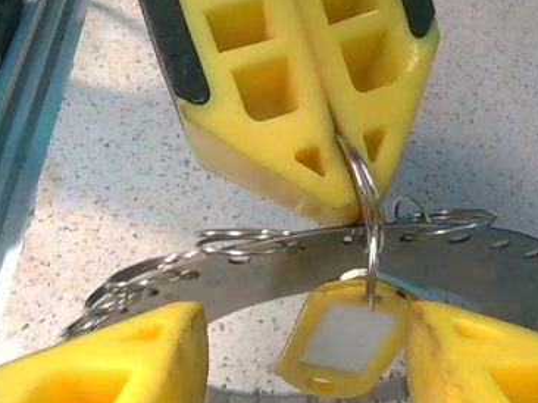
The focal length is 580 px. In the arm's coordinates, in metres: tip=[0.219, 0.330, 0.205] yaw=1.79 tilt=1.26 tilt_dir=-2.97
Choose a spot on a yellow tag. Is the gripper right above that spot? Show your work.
Yellow tag: at (341, 340)
Where the gripper would land: below the picture
Gap right in the picture ≈ 0.010 m
Gap up in the picture ≈ 0.009 m
Picture right, in the arm's axes = (cos(yaw), sin(yaw)) = (cos(1.79), sin(1.79)) = (-0.217, 0.976)
Picture up, in the arm's axes = (-sin(yaw), cos(yaw)) = (-0.976, -0.217)
Move = gap right × picture right + gap up × picture up = 0.010 × (-0.217, 0.976) + 0.009 × (-0.976, -0.217) = (-0.011, 0.008) m
New position = tip + move = (0.219, 0.330) + (-0.011, 0.008) = (0.208, 0.338) m
Length of the move = √((-0.011)² + 0.008²) = 0.014 m
Lined up (within 0.02 m)? 0.014 < 0.02, so yes
